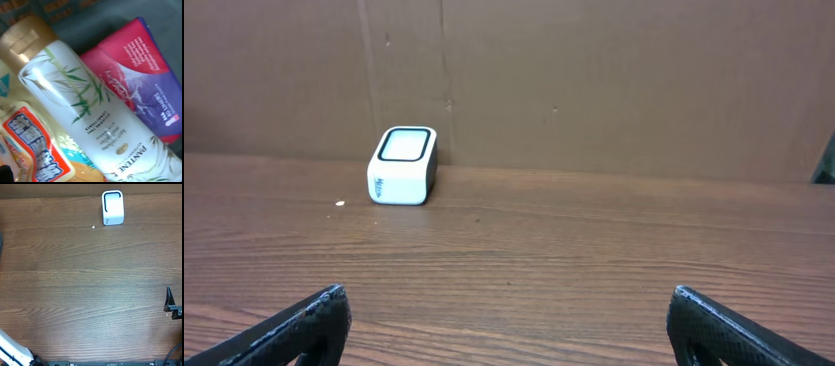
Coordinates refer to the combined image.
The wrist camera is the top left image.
estimated width of the gold cap at <26, 43>: 2.6 centimeters
longest side of the gold cap at <26, 43>: 4.4 centimeters
spatial distance the pink-and-purple soft packet at <150, 84> to the gold cap at <26, 43>: 11.8 centimeters
the gold cap at <26, 43> depth (from camera): 14.3 centimeters
